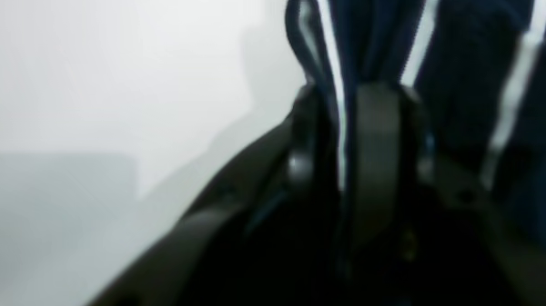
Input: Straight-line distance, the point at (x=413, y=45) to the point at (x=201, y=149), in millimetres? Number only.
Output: 68
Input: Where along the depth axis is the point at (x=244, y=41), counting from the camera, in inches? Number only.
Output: 5.8
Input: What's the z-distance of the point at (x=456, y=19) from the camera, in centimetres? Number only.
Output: 12.1
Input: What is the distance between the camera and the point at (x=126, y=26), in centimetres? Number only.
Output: 14.8
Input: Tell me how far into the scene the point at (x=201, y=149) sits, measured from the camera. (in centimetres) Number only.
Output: 15.1
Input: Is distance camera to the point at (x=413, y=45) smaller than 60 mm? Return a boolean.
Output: false
